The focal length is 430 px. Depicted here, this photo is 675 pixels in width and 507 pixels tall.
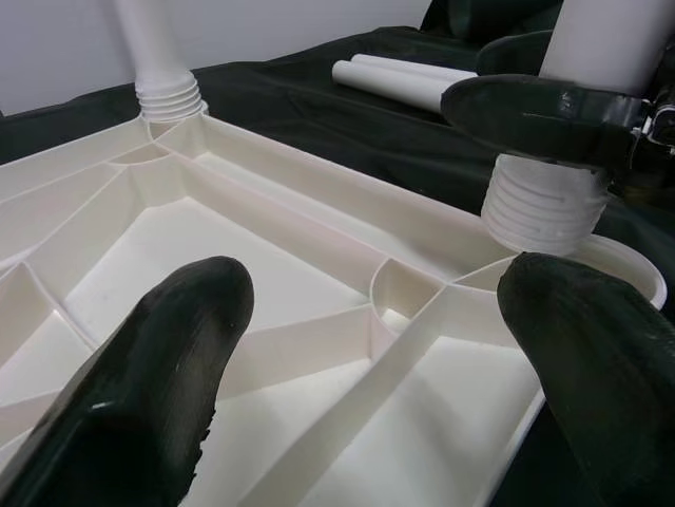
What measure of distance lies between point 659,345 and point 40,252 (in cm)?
24.7

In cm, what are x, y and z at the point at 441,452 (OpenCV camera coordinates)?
(3.4, 6.9, 14.5)

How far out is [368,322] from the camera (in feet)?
0.57

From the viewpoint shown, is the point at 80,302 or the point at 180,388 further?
the point at 80,302

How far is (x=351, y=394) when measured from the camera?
0.14m

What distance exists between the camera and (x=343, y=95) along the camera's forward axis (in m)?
0.48

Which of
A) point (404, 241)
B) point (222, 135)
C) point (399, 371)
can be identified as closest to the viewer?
point (399, 371)

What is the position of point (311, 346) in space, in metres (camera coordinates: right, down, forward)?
(-0.012, 0.038, 0.171)

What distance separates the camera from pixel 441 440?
5.85 inches

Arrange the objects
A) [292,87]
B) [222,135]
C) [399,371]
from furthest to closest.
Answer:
1. [292,87]
2. [222,135]
3. [399,371]

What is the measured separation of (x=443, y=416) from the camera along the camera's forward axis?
0.16 meters

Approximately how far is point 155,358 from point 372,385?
0.336ft

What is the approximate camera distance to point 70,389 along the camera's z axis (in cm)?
5.9

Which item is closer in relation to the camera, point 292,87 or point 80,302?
point 80,302

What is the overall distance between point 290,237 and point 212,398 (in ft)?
0.50

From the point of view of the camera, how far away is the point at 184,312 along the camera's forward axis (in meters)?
0.07

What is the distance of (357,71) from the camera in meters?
0.47

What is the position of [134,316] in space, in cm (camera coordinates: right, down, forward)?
(-3.3, 1.0, 6.8)

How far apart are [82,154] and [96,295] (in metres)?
0.14

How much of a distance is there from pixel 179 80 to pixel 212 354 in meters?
0.32

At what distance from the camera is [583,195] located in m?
0.15

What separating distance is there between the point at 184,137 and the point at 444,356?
26.5 cm

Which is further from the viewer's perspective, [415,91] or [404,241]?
[415,91]
